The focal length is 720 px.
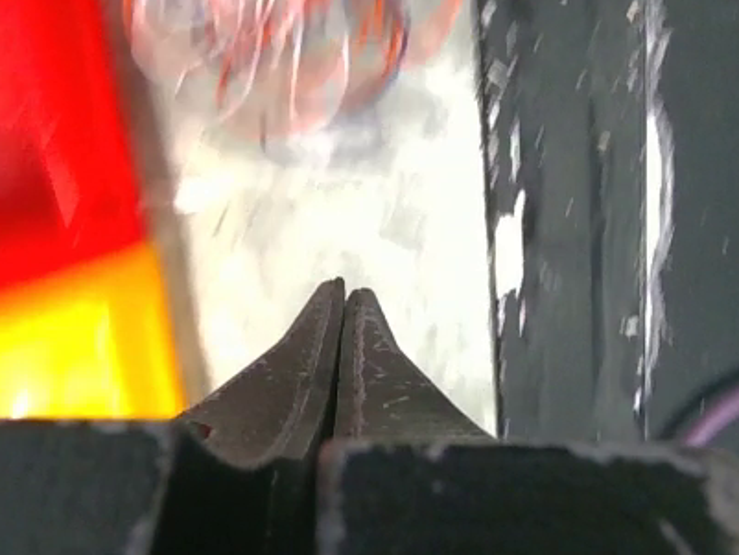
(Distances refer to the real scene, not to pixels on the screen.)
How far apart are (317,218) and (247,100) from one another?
0.053m

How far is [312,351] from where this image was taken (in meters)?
0.107

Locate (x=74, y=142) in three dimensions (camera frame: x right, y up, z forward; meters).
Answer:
(-0.094, 0.043, 0.228)

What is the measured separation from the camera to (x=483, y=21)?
0.263 m

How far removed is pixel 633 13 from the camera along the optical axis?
0.263 m

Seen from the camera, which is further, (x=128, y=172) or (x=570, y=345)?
(x=570, y=345)

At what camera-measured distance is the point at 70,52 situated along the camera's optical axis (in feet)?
0.730

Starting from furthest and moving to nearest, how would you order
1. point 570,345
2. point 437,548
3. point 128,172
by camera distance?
1. point 570,345
2. point 128,172
3. point 437,548

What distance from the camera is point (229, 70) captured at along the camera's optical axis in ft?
0.869

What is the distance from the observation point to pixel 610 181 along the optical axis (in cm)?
28.4

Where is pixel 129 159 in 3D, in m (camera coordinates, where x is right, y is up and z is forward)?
(-0.082, 0.040, 0.245)

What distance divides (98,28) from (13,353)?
106 millimetres

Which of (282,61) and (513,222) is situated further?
(513,222)

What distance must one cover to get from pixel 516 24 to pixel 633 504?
25.7cm

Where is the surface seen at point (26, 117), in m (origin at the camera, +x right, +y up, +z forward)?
(-0.128, 0.060, 0.266)

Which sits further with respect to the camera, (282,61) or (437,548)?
(282,61)

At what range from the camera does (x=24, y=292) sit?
8.63 inches

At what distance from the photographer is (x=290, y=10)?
25.9cm

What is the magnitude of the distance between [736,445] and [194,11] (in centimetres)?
29.2

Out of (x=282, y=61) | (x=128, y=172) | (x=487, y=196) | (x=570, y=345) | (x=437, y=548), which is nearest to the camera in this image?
(x=437, y=548)

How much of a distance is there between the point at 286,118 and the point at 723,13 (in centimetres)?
17.0

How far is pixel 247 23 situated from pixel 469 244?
121mm

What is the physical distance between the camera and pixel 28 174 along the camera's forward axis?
0.897 feet
